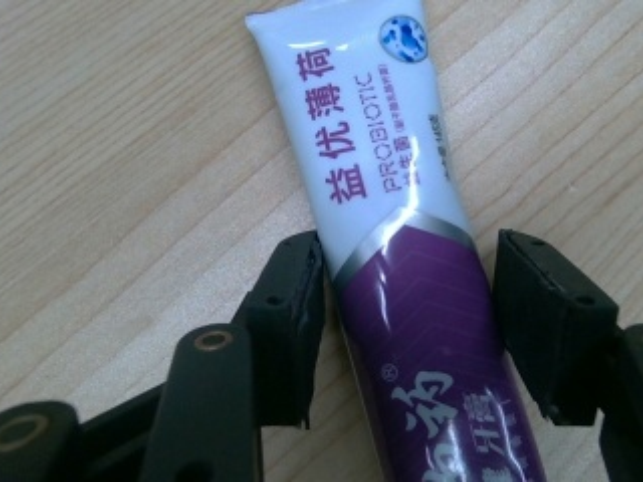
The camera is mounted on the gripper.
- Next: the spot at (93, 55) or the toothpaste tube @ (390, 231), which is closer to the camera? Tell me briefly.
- The toothpaste tube @ (390, 231) is the nearer one.
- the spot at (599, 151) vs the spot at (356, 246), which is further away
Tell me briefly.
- I'd go with the spot at (599, 151).
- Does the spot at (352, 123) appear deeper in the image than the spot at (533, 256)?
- Yes
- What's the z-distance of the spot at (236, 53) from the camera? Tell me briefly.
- About 120 millimetres.
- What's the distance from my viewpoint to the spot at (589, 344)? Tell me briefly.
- Depth: 63 millimetres.
